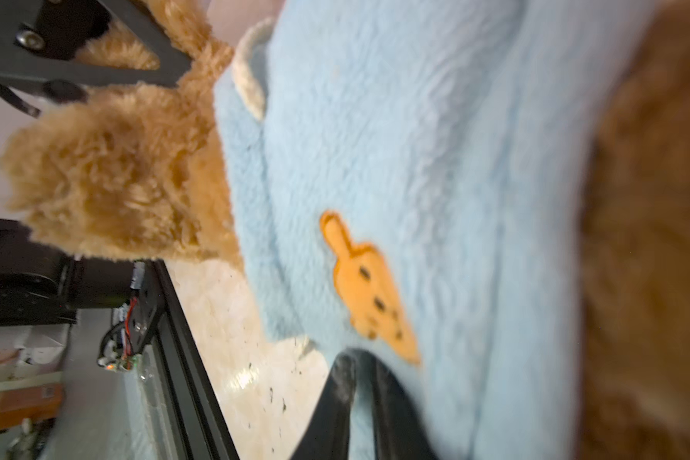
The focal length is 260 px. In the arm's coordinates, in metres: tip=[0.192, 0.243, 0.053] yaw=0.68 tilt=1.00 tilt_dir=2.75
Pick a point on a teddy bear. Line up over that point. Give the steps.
Teddy bear: pixel (114, 168)
Where the gripper would land: (410, 353)
Offset right in the picture ~ -0.060 m
Offset up in the picture ~ 0.064 m
Picture right, in the arm's axes = (cos(yaw), sin(yaw)) = (cos(0.68), sin(0.68)) = (0.778, 0.629)
Picture up, in the arm's axes = (-sin(yaw), cos(yaw)) = (-0.629, 0.778)
Move = offset right * picture right + offset up * picture up = -0.060 * (0.778, 0.629) + 0.064 * (-0.629, 0.778) = (-0.087, 0.012) m
Target = tip + move = (0.192, 0.243) + (-0.087, 0.012) = (0.105, 0.255) m
Distance to move = sqrt((-0.087)**2 + 0.012**2) = 0.088 m
Lined up already (within 0.02 m)? 0.088 >= 0.02, so no
